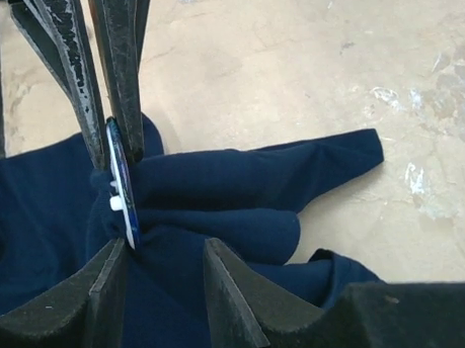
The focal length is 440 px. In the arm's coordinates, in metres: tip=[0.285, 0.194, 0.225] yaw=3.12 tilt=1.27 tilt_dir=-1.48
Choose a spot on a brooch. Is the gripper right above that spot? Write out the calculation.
Brooch: at (120, 181)
Going straight down, the gripper lands at: (260, 316)
Offset right in the picture ≈ -0.006 m
Offset up in the picture ≈ 0.014 m
Picture right, in the arm's axes = (cos(yaw), sin(yaw)) = (cos(3.12), sin(3.12)) = (-1.000, 0.022)
Picture up, in the arm's axes = (-sin(yaw), cos(yaw)) = (-0.022, -1.000)
Move = offset right * picture right + offset up * picture up = -0.006 * (-1.000, 0.022) + 0.014 * (-0.022, -1.000) = (0.006, -0.014) m
Goal = tip + move = (0.285, 0.194) + (0.006, -0.014) = (0.291, 0.180) m
Length of the move = sqrt(0.006^2 + (-0.014)^2) = 0.015 m
Lined up (within 0.02 m)? 0.015 < 0.02, so yes
